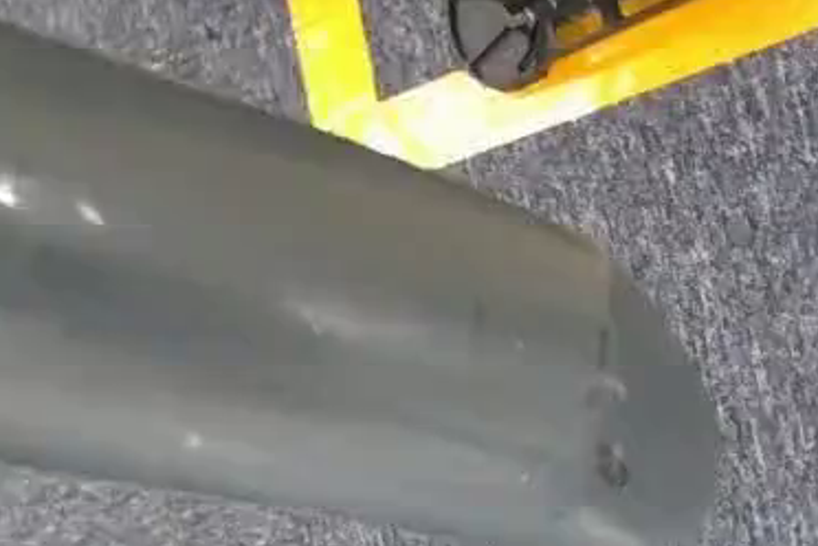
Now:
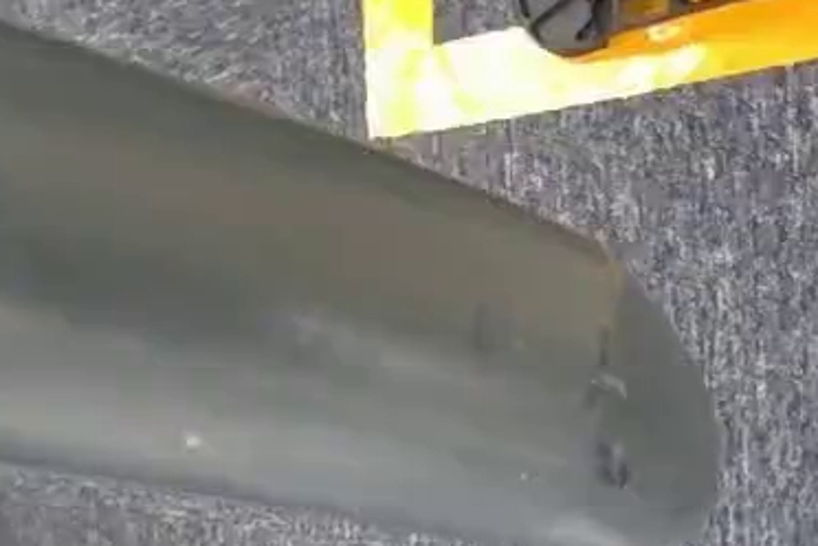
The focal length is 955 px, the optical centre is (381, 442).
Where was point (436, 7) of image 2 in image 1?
[375, 66]
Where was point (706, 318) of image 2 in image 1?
[693, 317]
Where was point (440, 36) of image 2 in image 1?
[383, 93]
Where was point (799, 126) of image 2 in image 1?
[750, 117]
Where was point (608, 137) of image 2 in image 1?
[564, 160]
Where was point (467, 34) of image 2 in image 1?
[409, 86]
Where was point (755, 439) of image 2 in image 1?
[764, 428]
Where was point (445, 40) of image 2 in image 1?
[388, 96]
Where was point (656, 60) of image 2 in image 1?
[597, 80]
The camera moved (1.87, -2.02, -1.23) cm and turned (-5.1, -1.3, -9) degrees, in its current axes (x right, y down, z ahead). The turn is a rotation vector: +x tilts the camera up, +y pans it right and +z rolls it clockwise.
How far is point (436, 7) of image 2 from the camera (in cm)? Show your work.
Same point in image 1: (375, 66)
Lens distortion: small
Corrected for the turn = (375, 66) rotated by (5.1, 1.3, 9) degrees = (465, -30)
Parallax in y = -30 - 7 = -37 px
Pixels from centre = -30 - 442 = -472 px
Depth = (focal length * move down - pixels from centre * move ahead) / parallax = (955 * (-2.02) - (-472) * (-1.23)) / (-37) = (-1929.1 - 580.56) / (-37) = -2509.66 / (-37) = 67.8 cm
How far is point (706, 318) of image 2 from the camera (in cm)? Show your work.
Same point in image 1: (693, 317)
Lens distortion: small
Corrected for the turn = (693, 317) rotated by (5.1, 1.3, 9) degrees = (744, 282)
Parallax in x = 744 - 706 = 38 px
Pixels from centre = 744 - 381 = 363 px
Depth = (focal length * move right - pixels from centre * move ahead) / parallax = (955 * 1.87 - 363 * (-1.23)) / 38 = (1785.85 - (-446.49)) / 38 = 2232.34 / 38 = 58.7 cm
